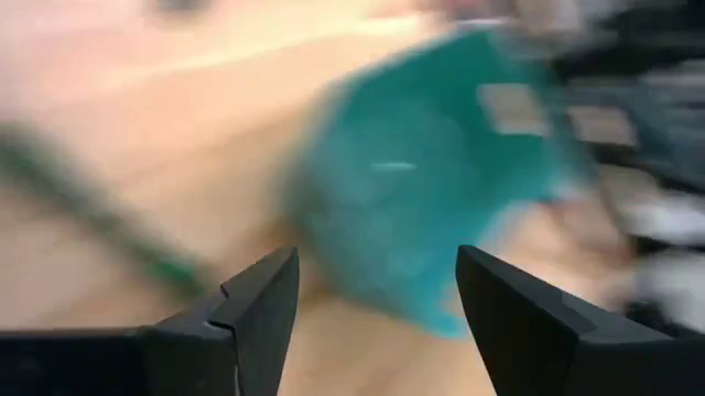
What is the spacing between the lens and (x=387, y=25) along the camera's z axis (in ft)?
1.385

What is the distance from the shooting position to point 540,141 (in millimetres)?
379

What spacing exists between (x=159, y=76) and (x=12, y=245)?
5.88 inches

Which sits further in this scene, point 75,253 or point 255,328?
point 75,253

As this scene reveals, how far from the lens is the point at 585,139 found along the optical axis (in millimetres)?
631

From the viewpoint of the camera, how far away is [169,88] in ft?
0.912

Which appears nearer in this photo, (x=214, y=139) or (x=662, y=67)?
(x=214, y=139)

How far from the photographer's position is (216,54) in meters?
0.304

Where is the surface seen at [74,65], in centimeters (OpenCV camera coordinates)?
(-19.7, -9.5, 24.8)

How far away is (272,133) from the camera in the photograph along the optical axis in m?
0.317

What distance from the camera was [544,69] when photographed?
0.619 metres

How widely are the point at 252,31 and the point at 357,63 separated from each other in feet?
0.374

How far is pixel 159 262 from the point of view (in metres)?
0.252

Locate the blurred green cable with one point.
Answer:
[99, 220]

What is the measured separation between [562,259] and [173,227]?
519mm

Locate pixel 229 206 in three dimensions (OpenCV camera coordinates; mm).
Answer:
(-100, 4, 286)

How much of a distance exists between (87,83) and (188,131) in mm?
72

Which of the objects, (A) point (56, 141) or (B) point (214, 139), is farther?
(B) point (214, 139)
